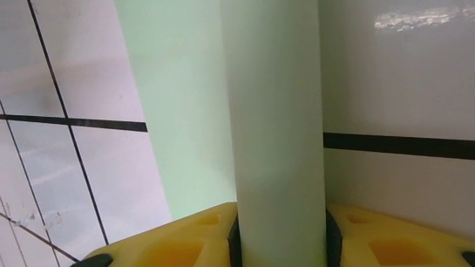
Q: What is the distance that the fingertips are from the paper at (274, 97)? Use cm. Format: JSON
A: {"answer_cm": 4.4}
